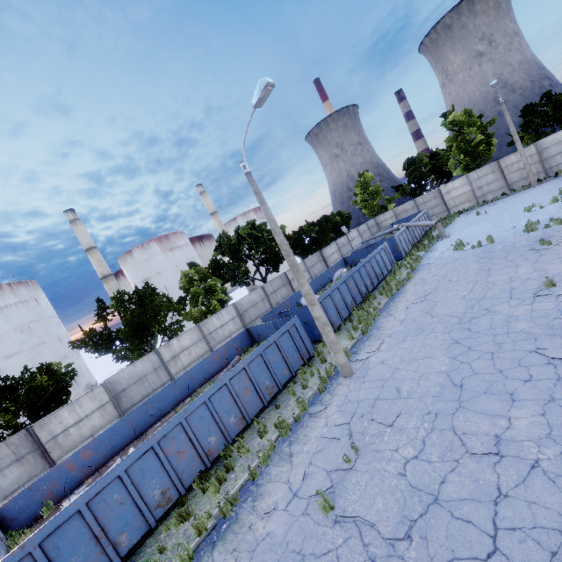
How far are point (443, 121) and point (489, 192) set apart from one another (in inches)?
374

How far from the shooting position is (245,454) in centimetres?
934

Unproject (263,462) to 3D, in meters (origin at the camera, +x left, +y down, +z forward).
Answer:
(0.51, 5.43, 8.42)

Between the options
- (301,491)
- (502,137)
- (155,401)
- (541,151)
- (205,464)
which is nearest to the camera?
(301,491)

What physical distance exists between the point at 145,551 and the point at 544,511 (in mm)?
9149

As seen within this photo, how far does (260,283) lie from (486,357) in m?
60.6

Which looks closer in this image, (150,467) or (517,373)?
(517,373)

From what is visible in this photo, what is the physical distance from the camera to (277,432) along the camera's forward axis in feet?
31.9

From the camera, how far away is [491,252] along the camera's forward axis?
1611 centimetres

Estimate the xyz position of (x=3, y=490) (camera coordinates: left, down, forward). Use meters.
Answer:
(10.71, 8.07, 10.83)

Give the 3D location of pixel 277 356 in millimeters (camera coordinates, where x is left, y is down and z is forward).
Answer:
(137, 3340, 12500)

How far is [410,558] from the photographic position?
4.69 metres

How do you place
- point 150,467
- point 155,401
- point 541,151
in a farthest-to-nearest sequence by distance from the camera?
1. point 541,151
2. point 155,401
3. point 150,467

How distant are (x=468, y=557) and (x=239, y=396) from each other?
7814 mm

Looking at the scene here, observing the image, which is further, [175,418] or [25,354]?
[25,354]

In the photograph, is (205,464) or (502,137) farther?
(502,137)

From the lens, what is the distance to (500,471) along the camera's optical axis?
5273 mm

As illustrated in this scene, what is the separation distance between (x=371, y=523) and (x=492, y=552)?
1.95m

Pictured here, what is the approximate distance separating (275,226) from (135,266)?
45.4 metres

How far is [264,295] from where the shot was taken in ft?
72.1

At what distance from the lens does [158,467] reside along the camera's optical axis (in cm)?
839

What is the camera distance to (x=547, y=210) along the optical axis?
60.4 feet

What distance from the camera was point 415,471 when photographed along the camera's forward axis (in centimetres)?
604
